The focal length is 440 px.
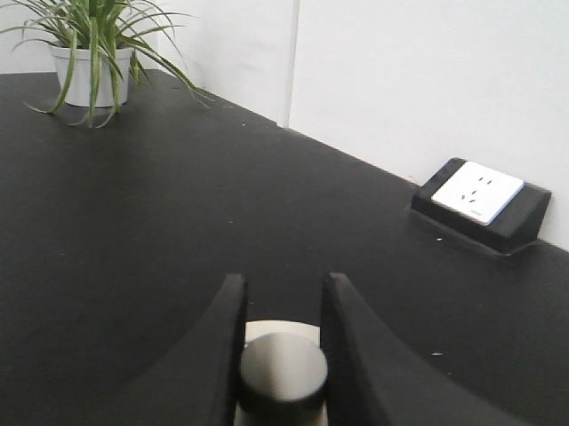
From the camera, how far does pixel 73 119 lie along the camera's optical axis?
924 millimetres

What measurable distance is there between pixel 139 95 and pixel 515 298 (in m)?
1.00

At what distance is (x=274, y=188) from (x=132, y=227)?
231 millimetres

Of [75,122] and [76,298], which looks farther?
[75,122]

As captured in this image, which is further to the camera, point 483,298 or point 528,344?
point 483,298

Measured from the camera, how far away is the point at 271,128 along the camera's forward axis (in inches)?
38.85

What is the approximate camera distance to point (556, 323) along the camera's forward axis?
43.9cm

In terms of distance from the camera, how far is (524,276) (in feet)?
1.68

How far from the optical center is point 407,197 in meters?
0.69

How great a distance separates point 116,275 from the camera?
0.46m

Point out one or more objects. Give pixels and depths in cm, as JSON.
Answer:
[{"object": "rounded knob", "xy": [282, 374], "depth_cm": 9.9}, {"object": "potted plant", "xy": [88, 57], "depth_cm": 95.4}]

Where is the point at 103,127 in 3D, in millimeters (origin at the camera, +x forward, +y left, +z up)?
(894, 372, 148)

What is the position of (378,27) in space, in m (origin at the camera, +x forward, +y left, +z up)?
(0.749, -0.158, 0.296)

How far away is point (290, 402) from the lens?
9.6 centimetres

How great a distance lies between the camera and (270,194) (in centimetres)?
66.6

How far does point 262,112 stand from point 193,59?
383 mm

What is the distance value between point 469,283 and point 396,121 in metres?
0.36

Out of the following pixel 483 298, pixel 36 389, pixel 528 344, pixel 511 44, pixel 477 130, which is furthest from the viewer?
pixel 477 130
